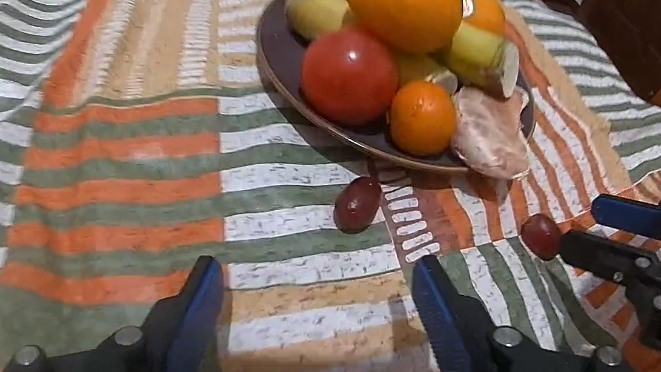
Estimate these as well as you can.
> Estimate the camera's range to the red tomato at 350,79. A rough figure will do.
The camera is 0.17 metres from the red tomato at 350,79.
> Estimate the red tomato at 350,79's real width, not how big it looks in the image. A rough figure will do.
I'd say 0.05 metres.
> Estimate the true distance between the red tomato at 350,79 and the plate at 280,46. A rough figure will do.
About 0.07 metres, straight-line.
